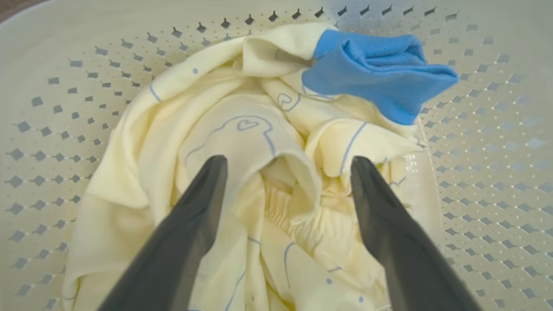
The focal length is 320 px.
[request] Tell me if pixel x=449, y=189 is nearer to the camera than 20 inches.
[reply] yes
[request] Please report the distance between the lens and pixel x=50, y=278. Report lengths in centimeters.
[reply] about 16.5 centimeters
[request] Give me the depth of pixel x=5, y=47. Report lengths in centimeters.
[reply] about 11.8 centimeters
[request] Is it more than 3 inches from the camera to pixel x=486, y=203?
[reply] yes
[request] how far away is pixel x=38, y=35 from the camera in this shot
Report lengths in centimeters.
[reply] about 12.1 centimeters
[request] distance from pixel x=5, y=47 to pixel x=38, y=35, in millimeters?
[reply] about 12 millimeters
